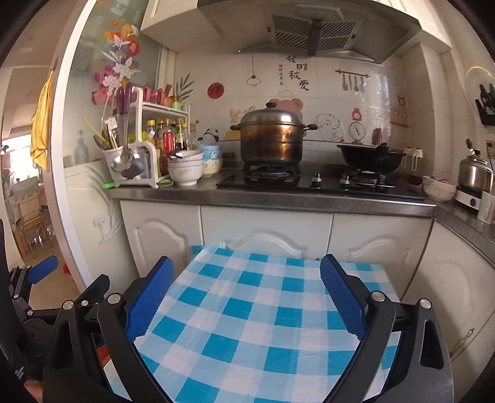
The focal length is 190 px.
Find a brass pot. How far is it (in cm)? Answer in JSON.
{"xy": [272, 133], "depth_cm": 63.5}
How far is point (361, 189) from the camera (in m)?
0.54
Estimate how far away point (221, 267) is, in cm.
52.7
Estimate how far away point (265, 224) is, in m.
0.57
